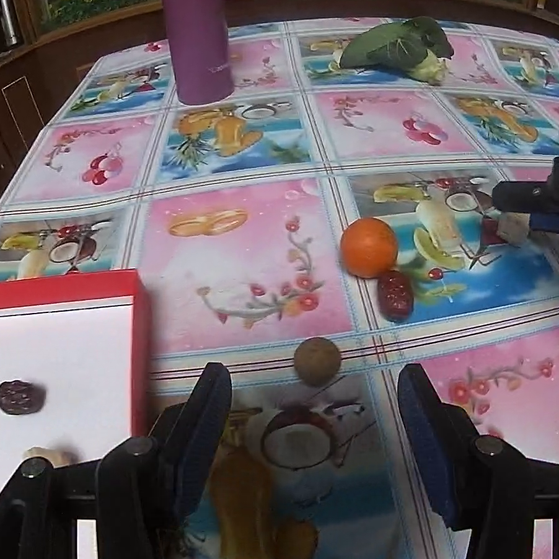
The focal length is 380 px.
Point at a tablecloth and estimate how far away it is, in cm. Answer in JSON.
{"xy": [250, 250], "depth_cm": 23.6}
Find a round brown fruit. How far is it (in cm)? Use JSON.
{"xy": [316, 361], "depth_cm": 16.9}
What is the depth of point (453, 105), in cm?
36.8
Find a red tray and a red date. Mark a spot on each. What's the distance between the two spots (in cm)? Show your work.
Red tray: pixel (8, 290), depth ≈ 17.4 cm
Red date: pixel (393, 294), depth ≈ 19.7 cm
Gap across the image ≈ 22.4 cm
Depth gap = 19.7 − 17.4 = 2.3 cm
Distance = √(gap across the image² + depth gap²) = √(22.4² + 2.3²) = 22.5 cm
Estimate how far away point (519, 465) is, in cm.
6.5
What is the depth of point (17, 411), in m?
0.14
